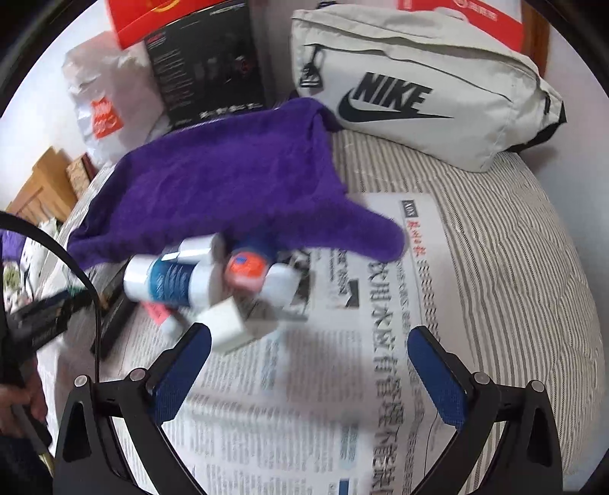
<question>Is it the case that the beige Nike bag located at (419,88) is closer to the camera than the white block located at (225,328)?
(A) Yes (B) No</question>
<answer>B</answer>
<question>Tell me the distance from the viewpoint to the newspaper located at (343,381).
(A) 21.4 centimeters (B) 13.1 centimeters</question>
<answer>B</answer>
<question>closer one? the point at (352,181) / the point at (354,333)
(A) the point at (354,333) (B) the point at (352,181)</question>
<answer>A</answer>
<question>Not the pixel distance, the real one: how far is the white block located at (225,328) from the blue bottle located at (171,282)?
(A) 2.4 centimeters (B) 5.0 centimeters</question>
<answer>B</answer>
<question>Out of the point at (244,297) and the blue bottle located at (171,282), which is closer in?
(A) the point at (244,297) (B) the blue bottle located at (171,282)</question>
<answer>B</answer>
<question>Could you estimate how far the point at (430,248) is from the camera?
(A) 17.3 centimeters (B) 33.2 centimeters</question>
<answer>A</answer>
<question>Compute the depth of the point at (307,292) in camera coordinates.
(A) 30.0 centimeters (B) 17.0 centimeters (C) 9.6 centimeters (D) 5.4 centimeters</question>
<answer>B</answer>
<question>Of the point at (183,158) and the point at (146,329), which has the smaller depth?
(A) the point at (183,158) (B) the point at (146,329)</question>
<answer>B</answer>
